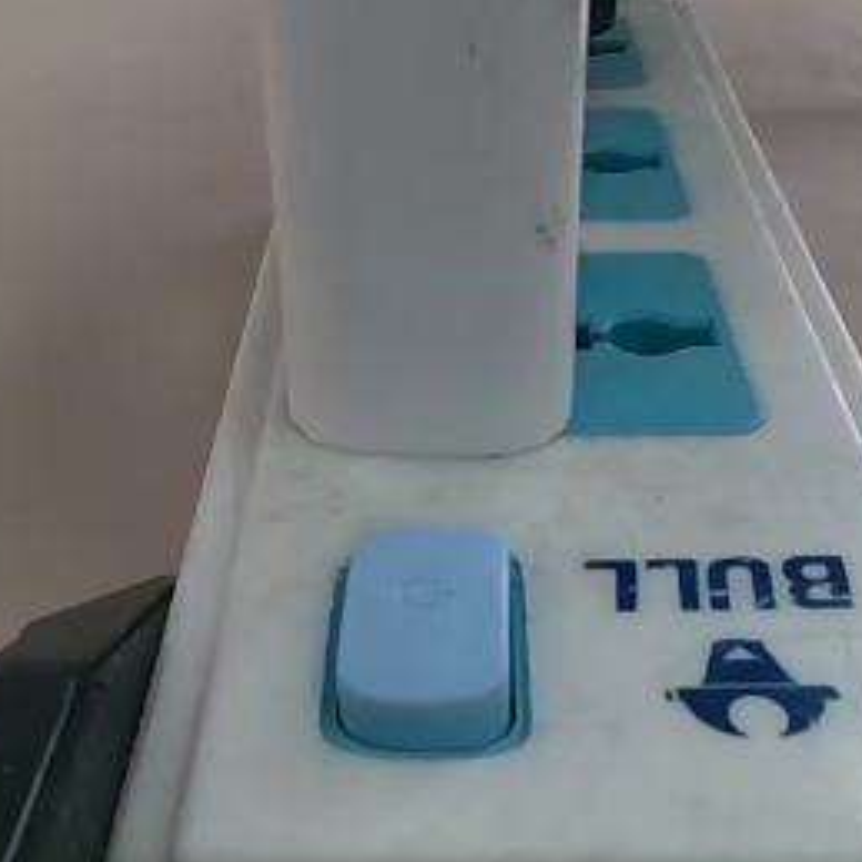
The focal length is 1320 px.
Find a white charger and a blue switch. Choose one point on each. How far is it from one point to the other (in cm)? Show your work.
White charger: pixel (424, 94), depth ≈ 8.6 cm
Blue switch: pixel (424, 640), depth ≈ 8.3 cm
Difference in the image plane ≈ 3.5 cm
Depth difference = 8.6 − 8.3 = 0.3 cm
Total distance = √(difference in the image plane² + depth difference²) = √(3.5² + 0.3²) = 3.5 cm
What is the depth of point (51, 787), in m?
0.070
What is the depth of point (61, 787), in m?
0.071
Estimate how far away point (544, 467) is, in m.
0.102
